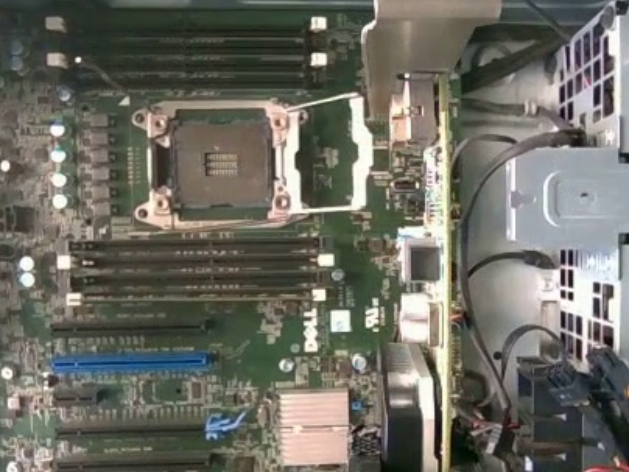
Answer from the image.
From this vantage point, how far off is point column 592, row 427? 0.282 metres
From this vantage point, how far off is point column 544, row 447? 0.287 metres
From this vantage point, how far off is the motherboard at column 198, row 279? 0.370 metres
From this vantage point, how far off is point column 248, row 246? 0.369 metres
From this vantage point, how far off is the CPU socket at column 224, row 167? 0.371 metres
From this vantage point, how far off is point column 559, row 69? 0.367 metres
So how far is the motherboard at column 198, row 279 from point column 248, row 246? 0.035 metres
